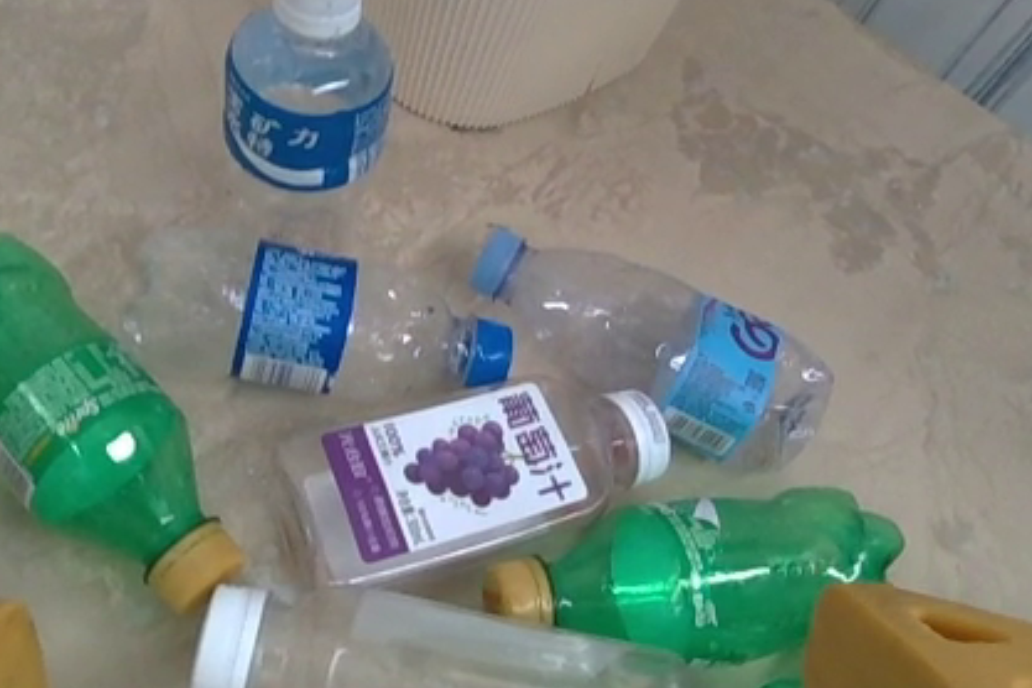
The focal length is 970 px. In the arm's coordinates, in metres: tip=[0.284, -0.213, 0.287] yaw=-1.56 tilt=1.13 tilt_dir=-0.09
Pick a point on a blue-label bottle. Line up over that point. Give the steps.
Blue-label bottle: at (308, 90)
Where the gripper would land: below the picture
Offset right in the picture ≈ -0.010 m
Offset up in the picture ≈ 0.240 m
Picture right, in the arm's axes = (cos(yaw), sin(yaw)) = (cos(-1.56), sin(-1.56)) = (0.011, -1.000)
Picture up, in the arm's axes = (-sin(yaw), cos(yaw)) = (1.000, 0.011)
Move = offset right * picture right + offset up * picture up = -0.010 * (0.011, -1.000) + 0.240 * (1.000, 0.011) = (0.240, 0.013) m
Goal = tip + move = (0.284, -0.213) + (0.240, 0.013) = (0.524, -0.200) m
Length of the move = sqrt(0.240^2 + 0.013^2) = 0.240 m
Lined up already (within 0.02 m)? 0.240 >= 0.02, so no
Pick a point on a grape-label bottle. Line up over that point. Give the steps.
Grape-label bottle: at (468, 478)
Where the gripper would land: below the picture
Offset right in the picture ≈ 0.067 m
Offset up in the picture ≈ 0.136 m
Picture right, in the arm's axes = (cos(yaw), sin(yaw)) = (cos(-1.56), sin(-1.56)) = (0.011, -1.000)
Picture up, in the arm's axes = (-sin(yaw), cos(yaw)) = (1.000, 0.011)
Move = offset right * picture right + offset up * picture up = 0.067 * (0.011, -1.000) + 0.136 * (1.000, 0.011) = (0.137, -0.066) m
Goal = tip + move = (0.284, -0.213) + (0.137, -0.066) = (0.421, -0.279) m
Length of the move = sqrt(0.137^2 + (-0.066)^2) = 0.152 m
Lined up already (within 0.02 m)? 0.152 >= 0.02, so no
